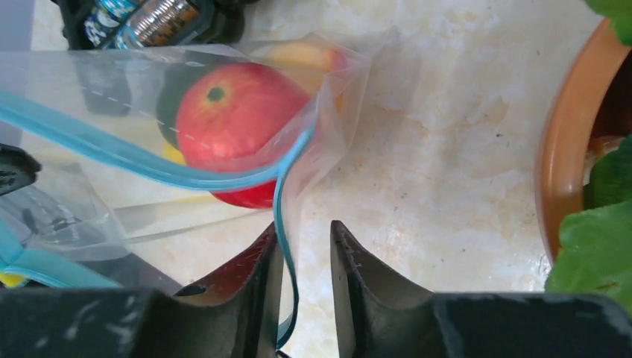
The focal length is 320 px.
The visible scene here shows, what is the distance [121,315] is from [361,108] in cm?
26.8

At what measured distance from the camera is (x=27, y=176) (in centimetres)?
13.0

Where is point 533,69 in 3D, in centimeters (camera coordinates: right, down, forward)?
(15.4, -7.9, 22.5)

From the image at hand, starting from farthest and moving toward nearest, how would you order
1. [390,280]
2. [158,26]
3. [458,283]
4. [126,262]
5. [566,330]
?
[126,262], [158,26], [458,283], [390,280], [566,330]

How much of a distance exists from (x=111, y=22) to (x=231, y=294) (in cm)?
38.6

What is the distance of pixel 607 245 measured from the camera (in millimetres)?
78

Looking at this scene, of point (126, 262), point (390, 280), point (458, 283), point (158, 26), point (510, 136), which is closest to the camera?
point (390, 280)

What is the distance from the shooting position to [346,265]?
0.09 meters

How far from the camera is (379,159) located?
0.28m

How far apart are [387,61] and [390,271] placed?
0.22m

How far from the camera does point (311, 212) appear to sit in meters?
0.31

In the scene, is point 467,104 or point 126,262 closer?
point 467,104

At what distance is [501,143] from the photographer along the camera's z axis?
0.776 feet

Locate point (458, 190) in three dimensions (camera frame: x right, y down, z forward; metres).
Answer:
(0.111, 0.007, 0.251)

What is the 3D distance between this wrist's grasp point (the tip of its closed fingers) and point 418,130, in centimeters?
15.5

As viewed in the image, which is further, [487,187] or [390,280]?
[487,187]

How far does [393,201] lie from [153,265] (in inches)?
12.67

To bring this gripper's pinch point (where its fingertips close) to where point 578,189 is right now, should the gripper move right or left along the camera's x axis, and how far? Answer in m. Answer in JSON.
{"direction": "right", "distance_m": 0.075}

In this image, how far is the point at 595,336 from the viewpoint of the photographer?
31 millimetres

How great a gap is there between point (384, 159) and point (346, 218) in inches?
2.49

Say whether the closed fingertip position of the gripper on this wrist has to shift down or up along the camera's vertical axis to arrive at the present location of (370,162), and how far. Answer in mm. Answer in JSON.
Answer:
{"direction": "up", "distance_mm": 37}

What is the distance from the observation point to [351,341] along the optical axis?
78mm

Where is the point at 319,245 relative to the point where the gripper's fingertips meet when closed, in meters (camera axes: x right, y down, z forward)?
(0.007, 0.041, 0.157)

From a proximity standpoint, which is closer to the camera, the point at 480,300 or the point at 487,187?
the point at 480,300

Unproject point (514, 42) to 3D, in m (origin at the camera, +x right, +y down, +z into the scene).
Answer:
(0.143, -0.100, 0.230)

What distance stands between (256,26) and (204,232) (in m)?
0.23

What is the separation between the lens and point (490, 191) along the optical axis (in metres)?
0.24
